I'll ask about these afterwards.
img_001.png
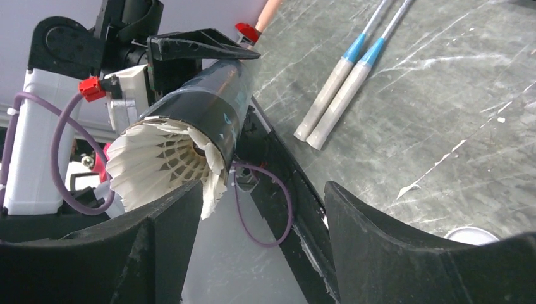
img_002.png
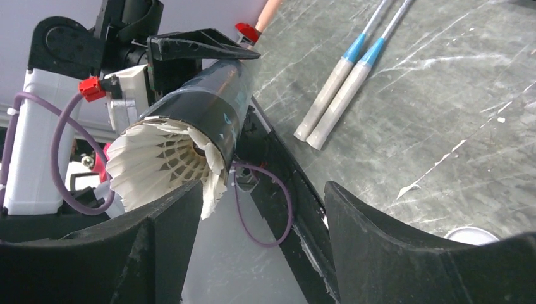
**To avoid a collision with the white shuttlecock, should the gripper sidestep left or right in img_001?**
right

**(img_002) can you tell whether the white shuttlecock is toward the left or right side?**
left

